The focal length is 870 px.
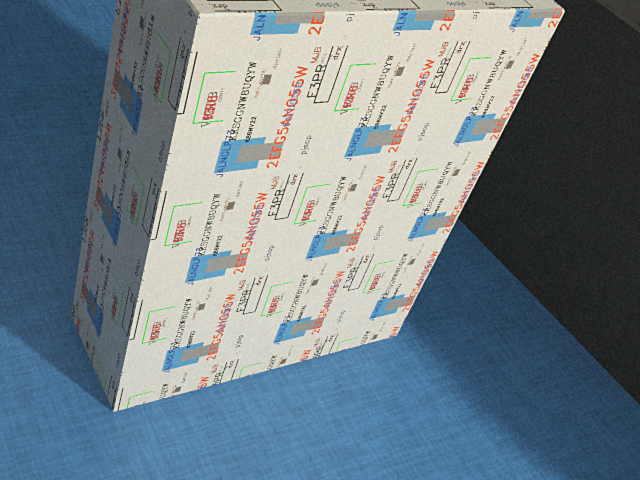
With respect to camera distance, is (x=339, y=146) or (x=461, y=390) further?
(x=461, y=390)

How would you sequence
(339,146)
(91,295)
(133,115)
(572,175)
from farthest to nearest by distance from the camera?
(572,175) → (91,295) → (339,146) → (133,115)

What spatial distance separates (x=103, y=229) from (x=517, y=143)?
0.269 metres

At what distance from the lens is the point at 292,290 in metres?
0.393

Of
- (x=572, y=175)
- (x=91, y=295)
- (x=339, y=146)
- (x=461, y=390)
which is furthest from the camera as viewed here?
(x=572, y=175)

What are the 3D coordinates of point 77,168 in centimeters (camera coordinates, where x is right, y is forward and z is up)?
(-14.1, 50.4, 4.2)

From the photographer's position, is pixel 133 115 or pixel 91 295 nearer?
pixel 133 115

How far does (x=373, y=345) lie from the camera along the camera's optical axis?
46.8cm

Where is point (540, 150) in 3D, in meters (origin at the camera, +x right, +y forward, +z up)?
(0.130, 0.510, 0.053)

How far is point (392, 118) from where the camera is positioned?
34.2 cm

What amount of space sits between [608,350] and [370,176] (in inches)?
8.76

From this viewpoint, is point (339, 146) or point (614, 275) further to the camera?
point (614, 275)

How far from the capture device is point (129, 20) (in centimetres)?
30.6

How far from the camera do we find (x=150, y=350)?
0.371 metres

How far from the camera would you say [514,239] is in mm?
541

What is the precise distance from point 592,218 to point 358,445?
191mm

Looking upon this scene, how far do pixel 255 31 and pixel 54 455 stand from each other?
20.4 centimetres

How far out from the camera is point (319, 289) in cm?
40.4

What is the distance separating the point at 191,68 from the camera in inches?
10.78

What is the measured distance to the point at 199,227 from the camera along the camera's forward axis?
13.00 inches

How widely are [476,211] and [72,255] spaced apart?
0.256 m

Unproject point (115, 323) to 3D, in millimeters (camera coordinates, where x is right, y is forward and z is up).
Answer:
(-87, 369, -36)

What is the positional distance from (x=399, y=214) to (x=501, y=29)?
9.6cm
